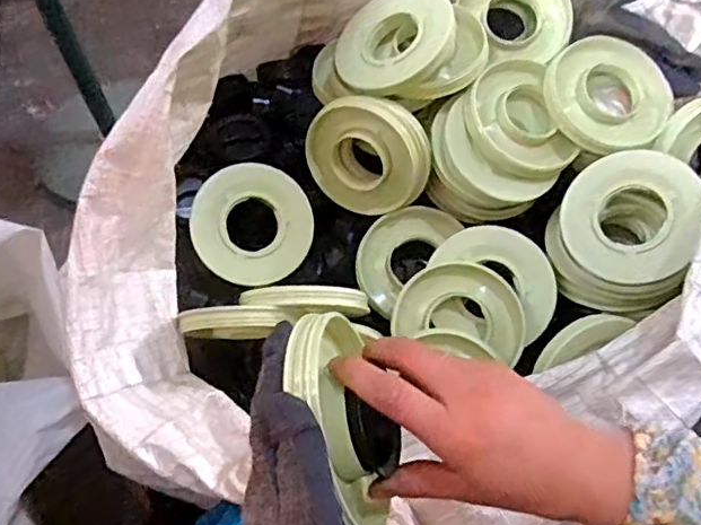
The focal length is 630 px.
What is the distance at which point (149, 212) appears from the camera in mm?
590

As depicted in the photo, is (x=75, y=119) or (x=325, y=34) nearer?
(x=325, y=34)

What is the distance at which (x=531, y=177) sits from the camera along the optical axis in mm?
647

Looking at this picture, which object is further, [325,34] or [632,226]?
[325,34]

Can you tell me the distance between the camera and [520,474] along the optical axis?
32.9cm

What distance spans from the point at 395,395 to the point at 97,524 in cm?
72.3

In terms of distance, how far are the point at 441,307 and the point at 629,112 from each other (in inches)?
11.74

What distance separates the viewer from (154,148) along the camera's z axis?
1.831 feet

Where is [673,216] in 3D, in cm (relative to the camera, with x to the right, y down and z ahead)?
(31.2, -4.5, 61.6)

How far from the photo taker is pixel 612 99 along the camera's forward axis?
697mm

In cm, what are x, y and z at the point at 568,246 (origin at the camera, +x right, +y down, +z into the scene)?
(22.2, -1.6, 64.7)

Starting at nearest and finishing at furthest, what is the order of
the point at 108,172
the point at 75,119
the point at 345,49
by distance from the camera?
1. the point at 108,172
2. the point at 345,49
3. the point at 75,119

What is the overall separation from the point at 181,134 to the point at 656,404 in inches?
19.53

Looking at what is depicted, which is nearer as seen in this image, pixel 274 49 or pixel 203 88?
pixel 203 88

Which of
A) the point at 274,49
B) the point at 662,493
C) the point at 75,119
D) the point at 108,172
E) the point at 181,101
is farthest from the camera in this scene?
the point at 75,119

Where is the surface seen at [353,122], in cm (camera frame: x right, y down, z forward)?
(0.3, -14.7, 65.9)

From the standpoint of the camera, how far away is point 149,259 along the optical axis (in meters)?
0.622

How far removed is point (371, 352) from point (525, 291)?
0.308 meters

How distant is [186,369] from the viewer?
2.054ft

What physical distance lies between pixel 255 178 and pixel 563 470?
45.0 cm

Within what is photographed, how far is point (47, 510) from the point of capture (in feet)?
2.901

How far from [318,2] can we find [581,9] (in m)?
0.300

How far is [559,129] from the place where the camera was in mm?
655
